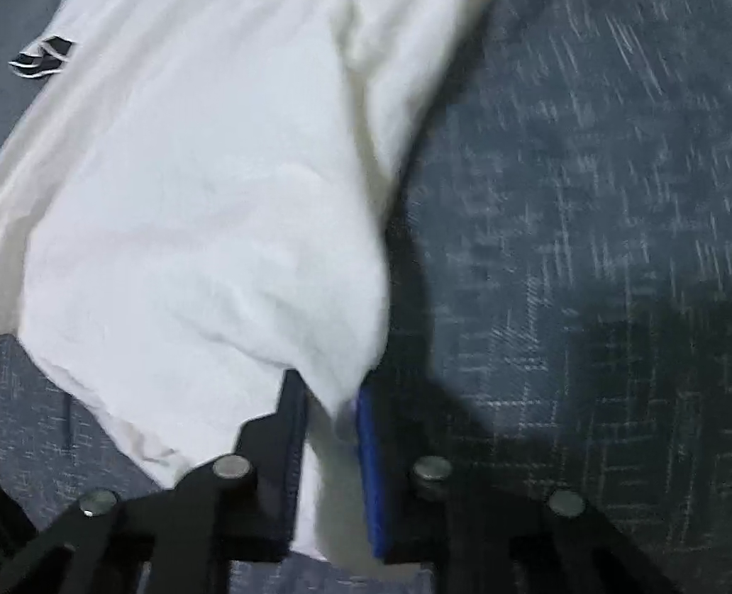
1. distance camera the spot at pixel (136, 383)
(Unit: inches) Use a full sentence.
Relative to the camera, the spot at pixel (136, 383) sits at a depth of 7.6 in.
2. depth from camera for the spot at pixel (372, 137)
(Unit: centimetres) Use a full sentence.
The range from the camera to the spot at pixel (372, 137) is 14.9 cm.
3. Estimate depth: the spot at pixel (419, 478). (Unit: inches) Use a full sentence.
The range from the camera to the spot at pixel (419, 478) is 3.3 in.
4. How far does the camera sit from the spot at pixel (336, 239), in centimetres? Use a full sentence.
From where the picture was taken, the spot at pixel (336, 239) is about 14.9 cm away.
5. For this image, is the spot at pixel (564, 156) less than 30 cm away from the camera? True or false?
True
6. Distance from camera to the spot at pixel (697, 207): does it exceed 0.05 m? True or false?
True
